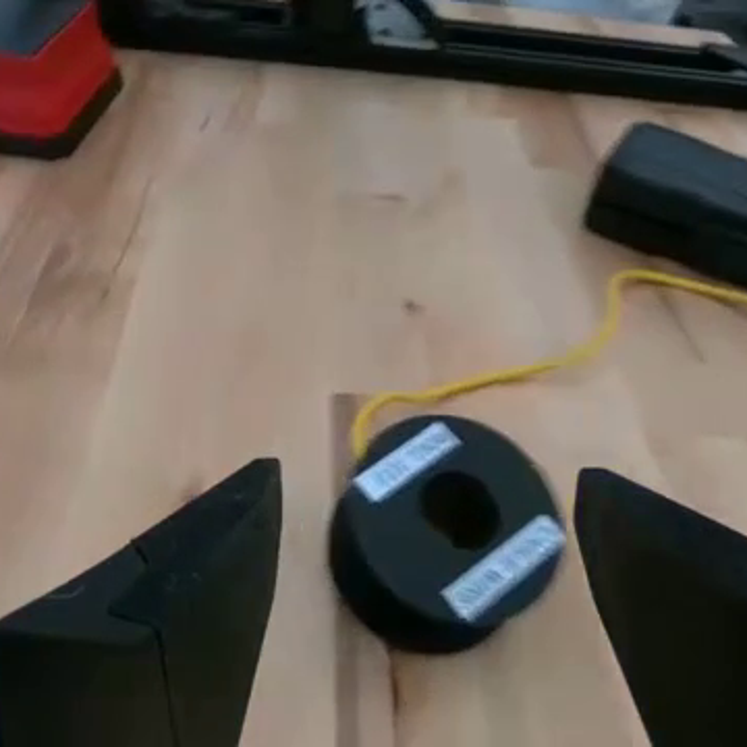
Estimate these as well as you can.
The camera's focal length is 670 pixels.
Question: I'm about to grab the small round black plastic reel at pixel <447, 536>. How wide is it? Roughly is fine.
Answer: 3 inches

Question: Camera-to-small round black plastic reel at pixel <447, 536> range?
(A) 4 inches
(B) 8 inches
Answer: B

